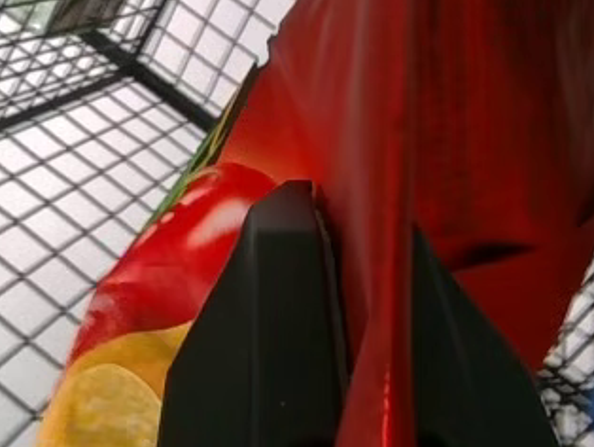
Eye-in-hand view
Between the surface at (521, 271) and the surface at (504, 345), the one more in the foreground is the surface at (504, 345).
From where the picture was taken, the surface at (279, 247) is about 81 millimeters away.
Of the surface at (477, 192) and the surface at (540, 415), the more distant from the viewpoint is the surface at (477, 192).
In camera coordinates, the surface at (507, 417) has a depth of 70 millimeters.
